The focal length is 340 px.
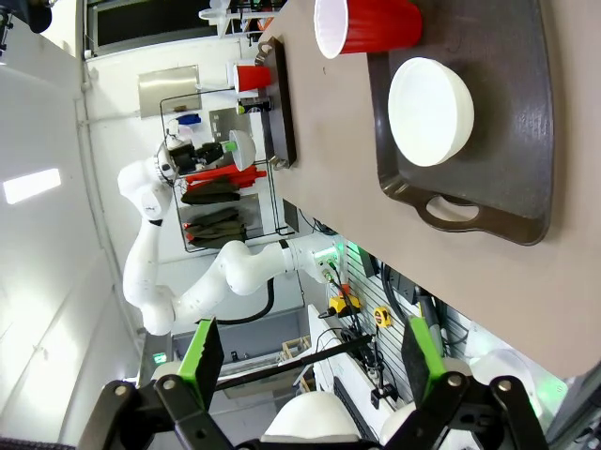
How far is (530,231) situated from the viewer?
0.859 ft

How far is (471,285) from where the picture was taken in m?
0.376

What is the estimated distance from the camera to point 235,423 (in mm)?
3998

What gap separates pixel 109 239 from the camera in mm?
3814

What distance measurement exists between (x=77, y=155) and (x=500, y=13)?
3.976 metres

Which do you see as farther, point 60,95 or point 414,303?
point 60,95

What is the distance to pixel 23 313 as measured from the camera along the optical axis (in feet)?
5.737

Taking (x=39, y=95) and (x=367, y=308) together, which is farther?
(x=39, y=95)

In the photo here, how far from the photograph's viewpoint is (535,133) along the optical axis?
246mm

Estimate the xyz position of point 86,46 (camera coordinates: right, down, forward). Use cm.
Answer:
(-265.6, -226.6, 309.3)

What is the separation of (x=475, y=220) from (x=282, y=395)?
483.6cm

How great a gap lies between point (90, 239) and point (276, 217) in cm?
246.9

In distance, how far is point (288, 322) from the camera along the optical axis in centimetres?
532.6

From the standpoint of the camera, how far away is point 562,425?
0.378 meters

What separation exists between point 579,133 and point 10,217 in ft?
9.102

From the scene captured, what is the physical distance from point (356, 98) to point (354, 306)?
2.334 ft

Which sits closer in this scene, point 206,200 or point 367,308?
point 367,308

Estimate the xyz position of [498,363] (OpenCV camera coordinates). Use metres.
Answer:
(0.320, 0.217, 0.473)

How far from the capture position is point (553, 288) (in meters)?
0.257

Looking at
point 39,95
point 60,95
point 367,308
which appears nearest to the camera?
point 367,308

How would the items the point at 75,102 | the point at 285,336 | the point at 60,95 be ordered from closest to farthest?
the point at 60,95 → the point at 75,102 → the point at 285,336

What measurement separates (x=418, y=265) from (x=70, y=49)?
4.168 metres

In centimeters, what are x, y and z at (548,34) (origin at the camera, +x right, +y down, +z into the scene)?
(20.4, -16.6, 19.6)
